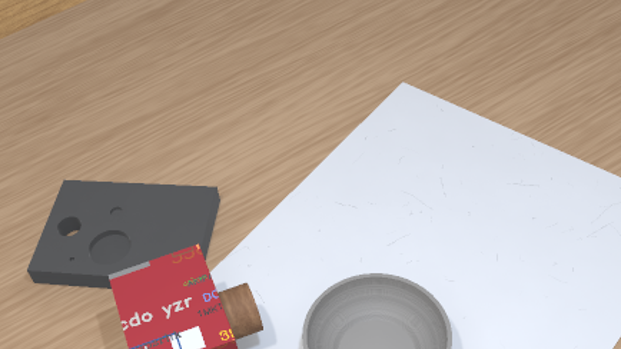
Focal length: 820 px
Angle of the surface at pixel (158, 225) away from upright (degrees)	90°
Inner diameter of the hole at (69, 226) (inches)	0.8 in
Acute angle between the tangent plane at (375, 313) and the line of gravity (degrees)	60°
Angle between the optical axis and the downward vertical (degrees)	42°
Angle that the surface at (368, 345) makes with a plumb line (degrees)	90°
